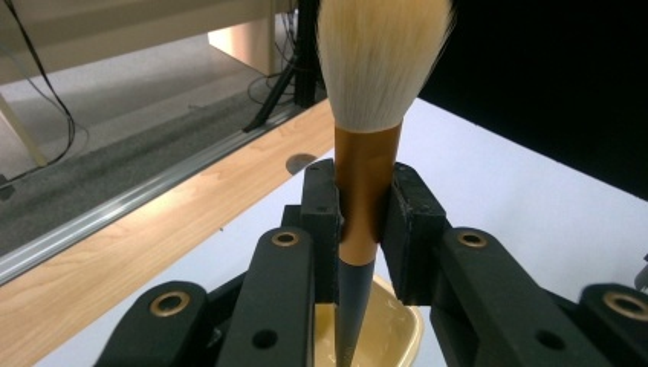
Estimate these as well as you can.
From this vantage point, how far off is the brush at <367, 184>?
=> The camera is 0.09 m from the brush at <367, 184>.
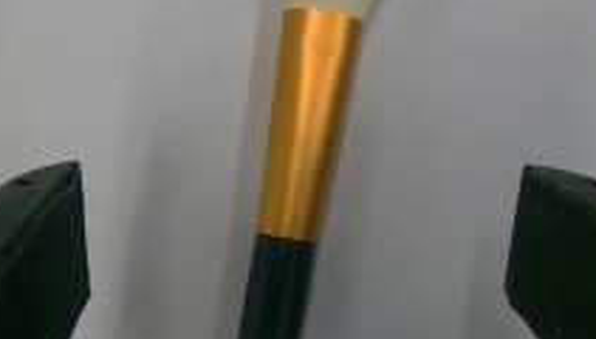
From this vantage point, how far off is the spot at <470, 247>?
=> The camera is 0.14 m from the spot at <470, 247>.
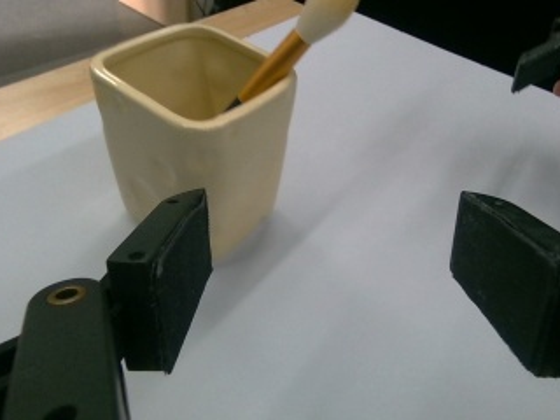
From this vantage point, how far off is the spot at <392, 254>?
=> The camera is 0.27 m from the spot at <392, 254>.
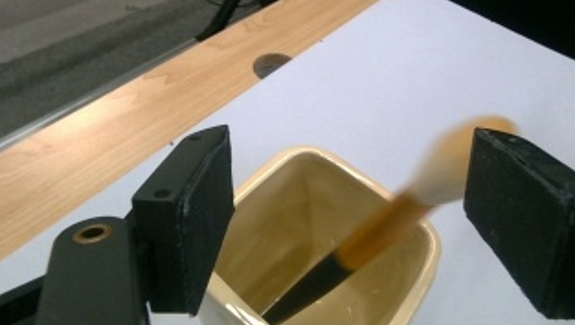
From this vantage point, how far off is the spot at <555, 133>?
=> The camera is 0.37 m from the spot at <555, 133>.
